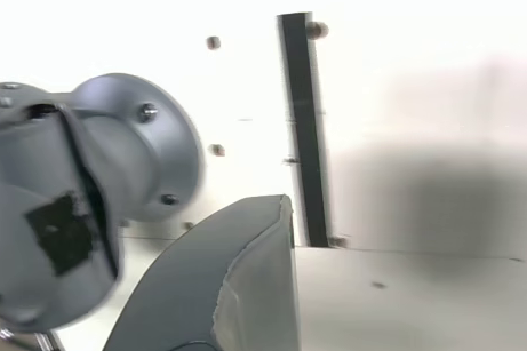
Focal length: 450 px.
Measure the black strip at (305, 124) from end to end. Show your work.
Physical size ≈ 14.8 cm
Edge pixels: (294, 14), (318, 246)
Size in pixels = √((318 − 294)² + (246 − 14)²) = 233 px
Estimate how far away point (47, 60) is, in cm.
29.9
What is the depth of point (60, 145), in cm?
21.4
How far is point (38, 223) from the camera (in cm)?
20.3
